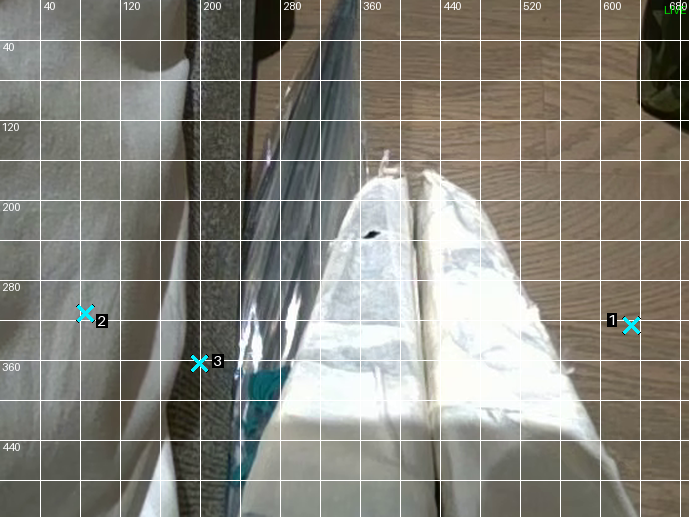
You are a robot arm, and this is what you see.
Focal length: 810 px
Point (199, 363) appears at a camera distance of 16.3 inches.
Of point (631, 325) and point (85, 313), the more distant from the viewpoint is point (631, 325).
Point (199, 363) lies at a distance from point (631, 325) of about 16.7 inches.
